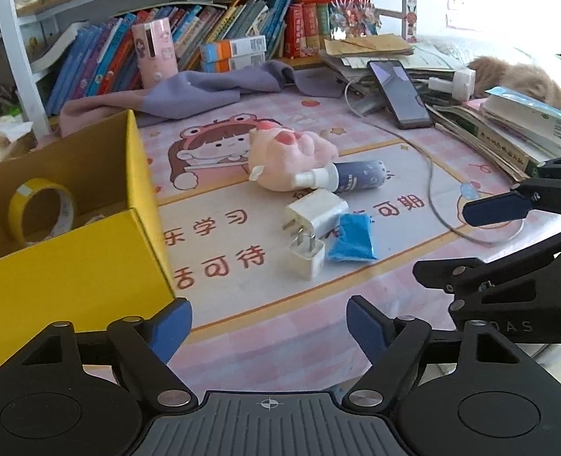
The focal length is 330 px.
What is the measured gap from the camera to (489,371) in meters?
0.061

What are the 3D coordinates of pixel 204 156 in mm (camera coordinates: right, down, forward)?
(-113, -107, 473)

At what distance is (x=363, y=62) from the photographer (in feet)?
1.840

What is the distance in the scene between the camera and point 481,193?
0.371 meters

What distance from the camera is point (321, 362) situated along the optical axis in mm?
270

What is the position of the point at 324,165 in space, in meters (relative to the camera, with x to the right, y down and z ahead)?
(0.051, -0.072, 0.369)

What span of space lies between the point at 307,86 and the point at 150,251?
554 mm

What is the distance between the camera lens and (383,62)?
553mm

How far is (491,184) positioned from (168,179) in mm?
452

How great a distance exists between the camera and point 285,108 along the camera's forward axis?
1.941ft

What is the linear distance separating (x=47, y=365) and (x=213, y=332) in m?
0.200

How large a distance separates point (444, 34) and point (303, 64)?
0.752 metres

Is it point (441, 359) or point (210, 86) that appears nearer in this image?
point (441, 359)

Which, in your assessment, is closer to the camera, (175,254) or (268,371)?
(268,371)

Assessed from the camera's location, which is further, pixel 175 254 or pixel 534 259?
pixel 175 254

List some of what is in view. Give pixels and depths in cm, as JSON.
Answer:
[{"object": "pink mat", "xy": [270, 306], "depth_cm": 27.1}, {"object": "pink plush toy", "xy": [292, 155], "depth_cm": 33.4}, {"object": "large white charger", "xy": [314, 214], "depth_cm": 31.6}, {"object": "spray bottle", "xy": [346, 177], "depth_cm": 35.1}, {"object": "yellow box", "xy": [51, 271], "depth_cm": 18.3}, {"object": "blue packet", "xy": [351, 238], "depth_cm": 30.3}]

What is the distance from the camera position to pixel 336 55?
57.5cm

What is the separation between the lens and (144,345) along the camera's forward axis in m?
0.080
